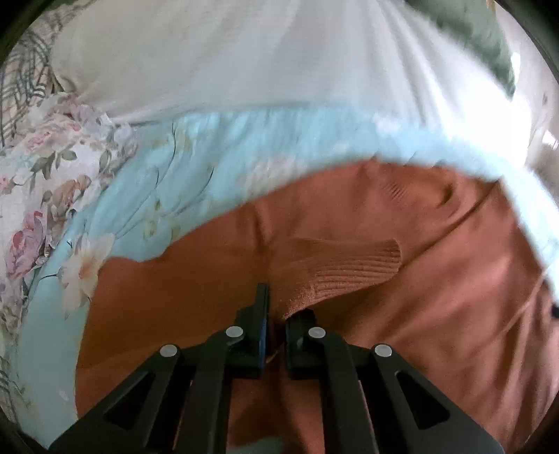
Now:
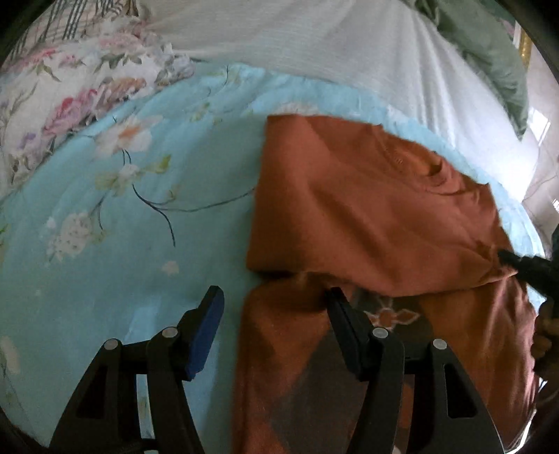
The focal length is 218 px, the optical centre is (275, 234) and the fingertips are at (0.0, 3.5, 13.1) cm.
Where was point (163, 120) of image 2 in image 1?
[115, 242]
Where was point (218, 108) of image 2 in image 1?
[171, 206]
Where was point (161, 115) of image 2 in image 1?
[112, 233]
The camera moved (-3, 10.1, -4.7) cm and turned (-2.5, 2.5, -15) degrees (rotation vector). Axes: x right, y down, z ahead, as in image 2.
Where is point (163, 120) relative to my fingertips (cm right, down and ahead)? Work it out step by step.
Same point in image 1: (115, 242)
Lens distortion: too large to triangulate
Estimated depth ~ 21.9 cm
Right of the camera ~ -14.1 cm
Down from the camera ~ -14.3 cm
From the fingertips = (right, down, depth) - fingertips = (-14.1, -14.3, 21.9) - (0.0, 3.5, 13.1) = (-14.1, -17.8, 8.8) cm
Between the fingers? no
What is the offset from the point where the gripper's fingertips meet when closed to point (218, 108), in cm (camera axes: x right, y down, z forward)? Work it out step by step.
Same point in image 1: (171, 206)
Lens distortion: too large to triangulate
Estimated depth ~ 24.5 cm
Right of the camera ~ -7.5 cm
Down from the camera ~ -16.6 cm
From the fingertips = (right, down, depth) - fingertips = (-7.5, -16.6, 24.5) - (0.0, 3.5, 13.1) = (-7.5, -20.1, 11.4) cm
Between the fingers? no
